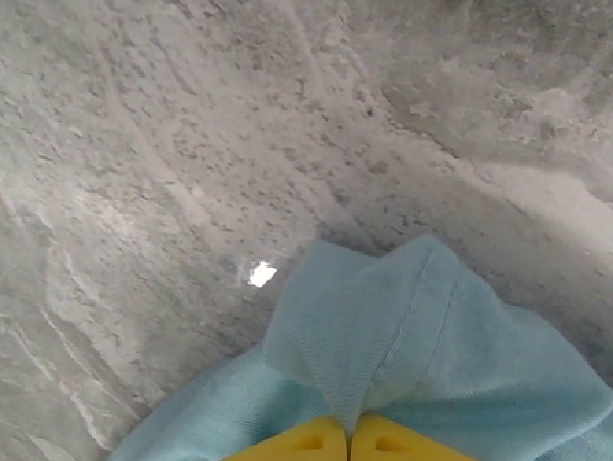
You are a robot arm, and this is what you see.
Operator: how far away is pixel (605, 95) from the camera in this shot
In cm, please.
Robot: About 9.8 cm from the camera.
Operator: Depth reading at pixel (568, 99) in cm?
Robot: Pixel (568, 99) sits about 10.0 cm away.
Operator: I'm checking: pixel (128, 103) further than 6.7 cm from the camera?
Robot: yes
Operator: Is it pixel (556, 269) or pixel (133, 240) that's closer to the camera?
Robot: The nearer one is pixel (556, 269).
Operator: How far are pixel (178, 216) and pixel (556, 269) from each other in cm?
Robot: Looks like 8.6 cm.
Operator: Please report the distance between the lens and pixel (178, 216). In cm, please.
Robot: 12.8 cm from the camera.
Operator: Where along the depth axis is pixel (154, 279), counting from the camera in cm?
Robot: I'd estimate 13.6 cm.
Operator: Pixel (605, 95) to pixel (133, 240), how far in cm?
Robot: 10.8 cm
